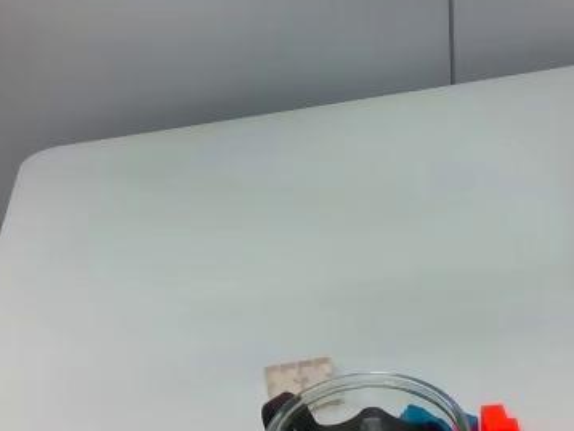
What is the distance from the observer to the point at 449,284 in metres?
0.517

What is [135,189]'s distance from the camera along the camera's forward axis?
0.665 m

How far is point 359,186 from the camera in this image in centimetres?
62.8

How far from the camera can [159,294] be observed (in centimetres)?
54.6

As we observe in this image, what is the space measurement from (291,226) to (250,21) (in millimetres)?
223

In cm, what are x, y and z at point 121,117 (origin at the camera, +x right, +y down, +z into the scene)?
(-13.2, -7.8, 77.8)

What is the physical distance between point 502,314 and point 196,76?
0.369 m

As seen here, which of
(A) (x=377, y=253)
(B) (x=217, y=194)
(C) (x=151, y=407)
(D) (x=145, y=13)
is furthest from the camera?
(D) (x=145, y=13)

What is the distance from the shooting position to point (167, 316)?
526 millimetres

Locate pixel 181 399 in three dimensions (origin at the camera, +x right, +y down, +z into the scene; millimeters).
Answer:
(-50, 88, 460)

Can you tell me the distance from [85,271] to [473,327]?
0.235m

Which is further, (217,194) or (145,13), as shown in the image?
(145,13)

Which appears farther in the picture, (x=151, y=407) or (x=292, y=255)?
(x=292, y=255)

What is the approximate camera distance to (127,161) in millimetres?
710

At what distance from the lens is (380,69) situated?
0.773m

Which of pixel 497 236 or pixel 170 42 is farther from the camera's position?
pixel 170 42

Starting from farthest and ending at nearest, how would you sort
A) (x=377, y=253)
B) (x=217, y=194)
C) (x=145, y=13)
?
1. (x=145, y=13)
2. (x=217, y=194)
3. (x=377, y=253)

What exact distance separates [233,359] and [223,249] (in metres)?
0.110

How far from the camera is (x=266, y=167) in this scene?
0.669 m

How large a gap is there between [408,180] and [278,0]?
0.661ft

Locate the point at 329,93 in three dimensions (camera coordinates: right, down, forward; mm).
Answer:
(34, -98, 779)

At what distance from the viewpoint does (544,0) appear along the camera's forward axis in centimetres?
75.8

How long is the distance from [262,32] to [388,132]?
0.137 metres
